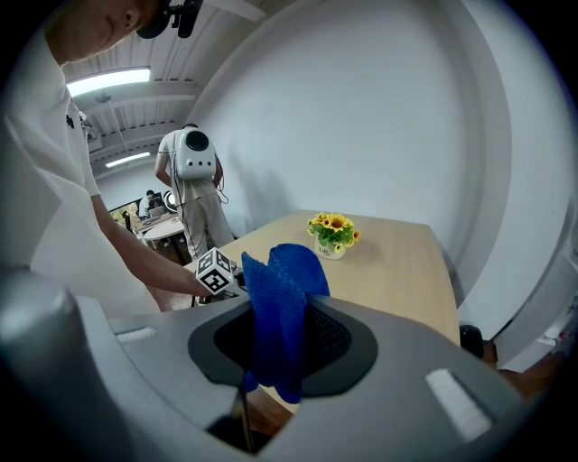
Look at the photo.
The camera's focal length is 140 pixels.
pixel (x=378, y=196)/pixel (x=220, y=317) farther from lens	pixel (x=378, y=196)
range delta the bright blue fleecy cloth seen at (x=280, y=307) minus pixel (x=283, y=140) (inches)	-35.2
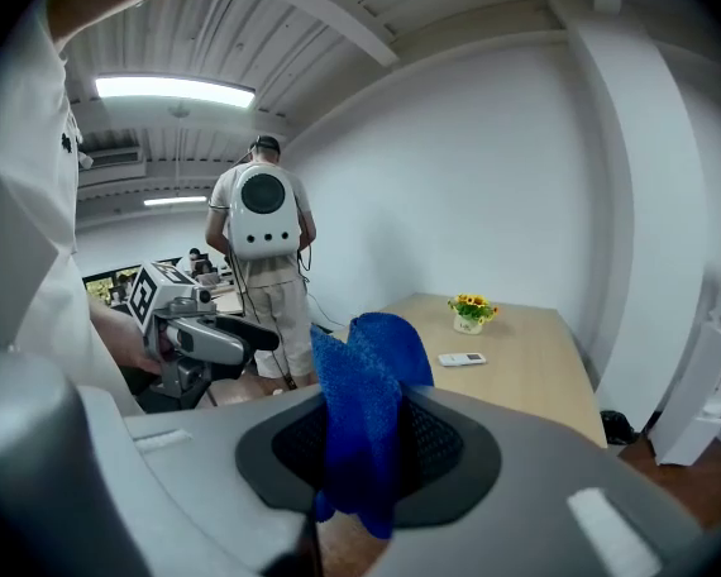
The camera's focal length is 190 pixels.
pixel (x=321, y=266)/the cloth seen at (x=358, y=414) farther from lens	pixel (x=321, y=266)
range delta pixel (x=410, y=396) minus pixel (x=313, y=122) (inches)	-76.4
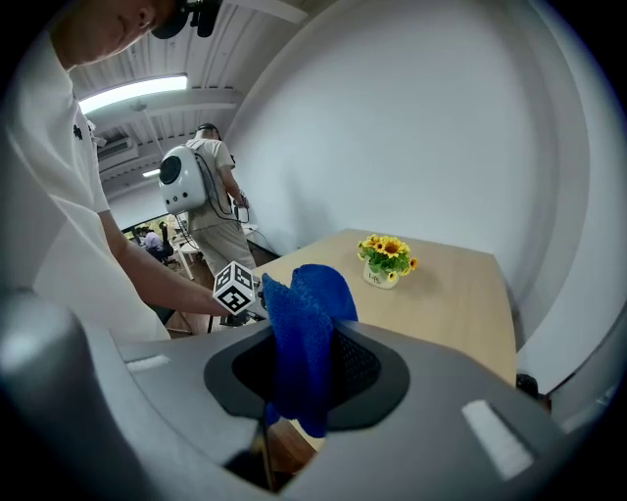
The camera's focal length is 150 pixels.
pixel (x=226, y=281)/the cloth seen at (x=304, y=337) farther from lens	pixel (x=226, y=281)
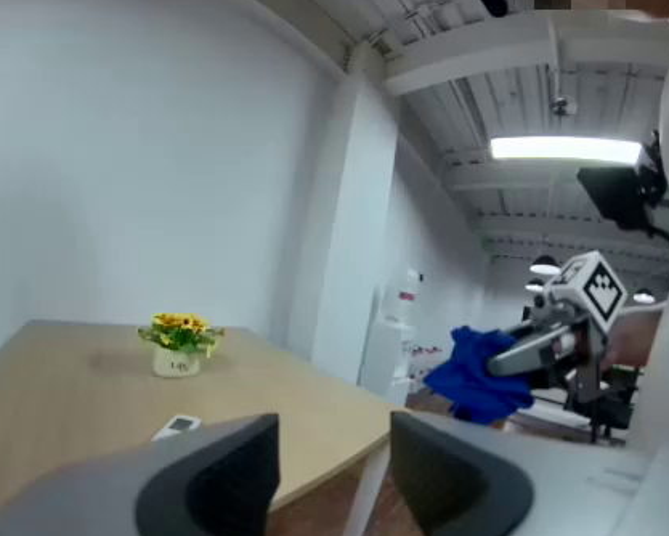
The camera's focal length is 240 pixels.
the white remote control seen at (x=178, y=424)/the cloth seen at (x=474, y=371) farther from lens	white remote control
